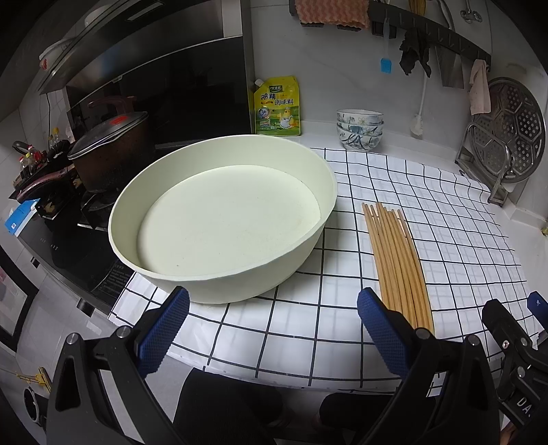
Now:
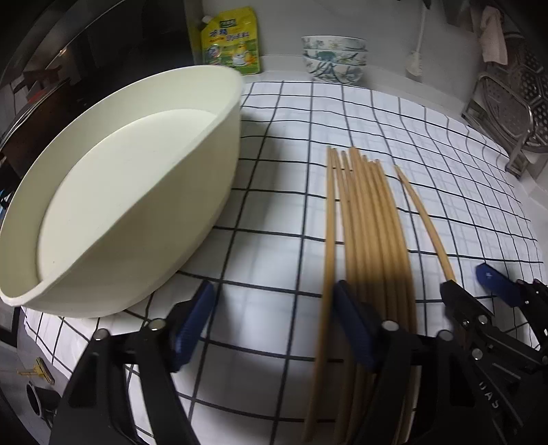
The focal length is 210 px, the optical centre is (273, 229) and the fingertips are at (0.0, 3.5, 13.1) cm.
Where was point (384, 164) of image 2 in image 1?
[397, 212]
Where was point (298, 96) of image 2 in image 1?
[338, 162]
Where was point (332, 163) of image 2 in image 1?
[366, 212]
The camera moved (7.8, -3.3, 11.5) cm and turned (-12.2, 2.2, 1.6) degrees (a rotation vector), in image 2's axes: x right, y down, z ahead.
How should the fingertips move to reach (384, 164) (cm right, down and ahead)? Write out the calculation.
Same point in image 1: (397, 212)
Lens distortion: too large to triangulate
Depth: about 18.8 cm
Right of the camera: about 11.5 cm
Down from the camera: about -6.8 cm
From the fingertips = (right, down, depth) - fingertips = (11.5, -6.8, 18.8) - (0.0, 3.5, 13.1) = (11.5, -10.3, 5.7) cm
Between the fingers? no
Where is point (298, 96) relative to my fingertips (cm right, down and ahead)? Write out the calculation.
Same point in image 1: (338, 162)
Lens distortion: too large to triangulate
Depth: about 26.4 cm
Right of the camera: about 3.7 cm
Down from the camera: about -19.7 cm
From the fingertips = (right, down, depth) - fingertips = (3.7, -19.7, 26.4) - (0.0, 3.5, 13.1) = (3.7, -23.2, 13.3) cm
Between the fingers? no
